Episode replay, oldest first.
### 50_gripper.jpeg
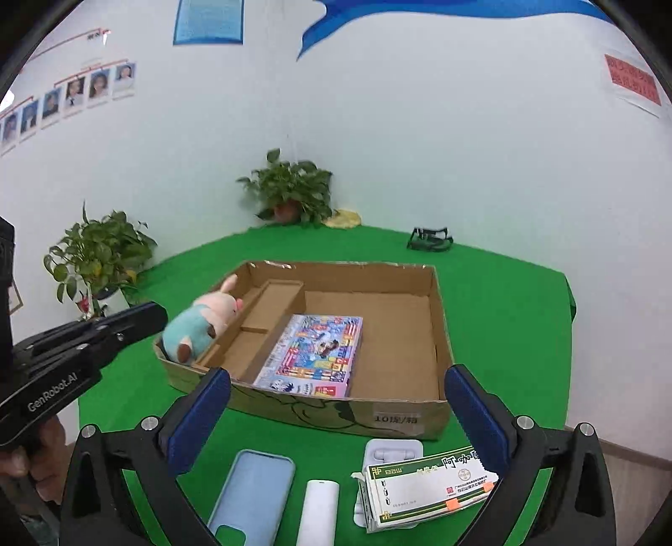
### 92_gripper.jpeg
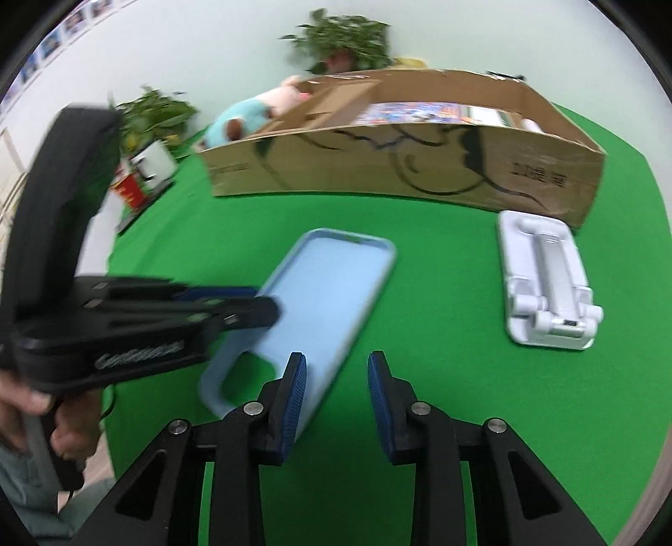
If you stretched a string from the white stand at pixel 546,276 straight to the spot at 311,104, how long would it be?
approx 407 millimetres
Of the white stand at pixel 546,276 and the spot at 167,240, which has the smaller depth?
That's the white stand at pixel 546,276.
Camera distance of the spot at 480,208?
That's 201 millimetres.
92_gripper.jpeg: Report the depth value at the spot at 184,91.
Approximately 727 millimetres.
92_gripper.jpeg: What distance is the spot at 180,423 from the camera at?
Maybe 65 millimetres.
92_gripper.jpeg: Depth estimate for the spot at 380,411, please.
About 82 millimetres from the camera.
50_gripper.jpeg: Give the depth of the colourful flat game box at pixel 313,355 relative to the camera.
399 millimetres, roughly.
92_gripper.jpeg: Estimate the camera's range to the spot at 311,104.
Somewhere near 347 millimetres.
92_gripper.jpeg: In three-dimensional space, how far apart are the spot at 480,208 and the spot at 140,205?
It comes to 700 millimetres.
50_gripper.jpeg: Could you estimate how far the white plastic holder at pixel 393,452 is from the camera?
Maybe 247 millimetres.
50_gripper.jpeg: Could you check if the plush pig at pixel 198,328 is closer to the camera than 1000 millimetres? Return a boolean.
True
